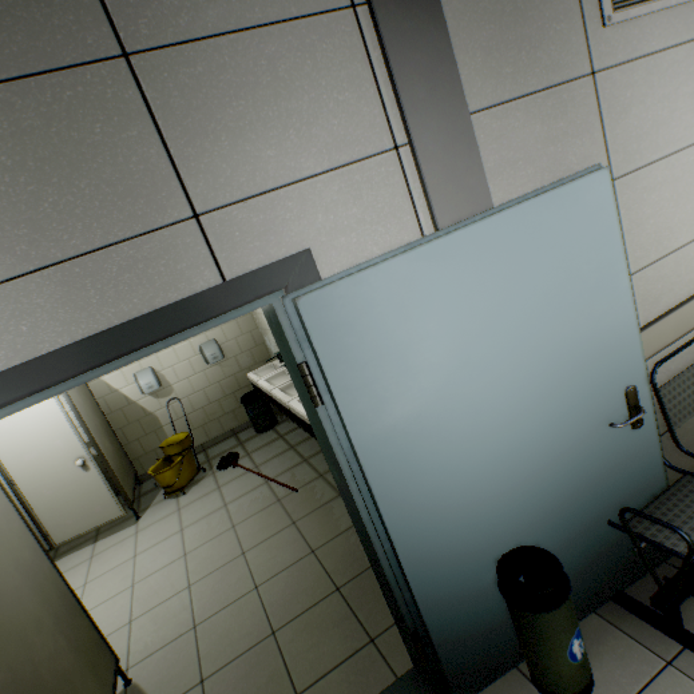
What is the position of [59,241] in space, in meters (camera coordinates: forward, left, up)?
(1.25, 0.86, 0.31)

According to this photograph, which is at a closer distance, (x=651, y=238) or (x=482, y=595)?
(x=482, y=595)

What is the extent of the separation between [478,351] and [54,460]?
187 inches

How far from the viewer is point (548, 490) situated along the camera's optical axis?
6.47ft

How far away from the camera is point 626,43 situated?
2156mm

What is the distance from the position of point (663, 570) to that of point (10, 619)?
3271mm

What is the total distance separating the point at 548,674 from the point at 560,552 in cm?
50

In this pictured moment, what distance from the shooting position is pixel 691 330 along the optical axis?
2.58 meters

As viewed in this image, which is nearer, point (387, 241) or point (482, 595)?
point (387, 241)

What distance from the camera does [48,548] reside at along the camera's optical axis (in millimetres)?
4529

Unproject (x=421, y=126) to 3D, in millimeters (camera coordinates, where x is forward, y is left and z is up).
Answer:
(1698, -281, 842)

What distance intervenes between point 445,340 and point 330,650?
2.04 meters

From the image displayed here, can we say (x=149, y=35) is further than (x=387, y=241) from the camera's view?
No

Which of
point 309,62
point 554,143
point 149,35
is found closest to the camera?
point 149,35

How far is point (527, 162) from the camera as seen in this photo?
197 centimetres

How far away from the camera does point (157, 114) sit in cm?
133

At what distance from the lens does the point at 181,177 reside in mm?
1376

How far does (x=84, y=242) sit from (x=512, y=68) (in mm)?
1822

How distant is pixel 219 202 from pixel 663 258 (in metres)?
2.34

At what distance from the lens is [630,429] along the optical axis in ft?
6.90

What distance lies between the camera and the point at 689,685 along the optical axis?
5.90ft

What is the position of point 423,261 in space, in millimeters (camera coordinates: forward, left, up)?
(1619, -277, 314)

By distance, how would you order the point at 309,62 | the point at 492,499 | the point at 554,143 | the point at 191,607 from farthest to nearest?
the point at 191,607 → the point at 554,143 → the point at 492,499 → the point at 309,62
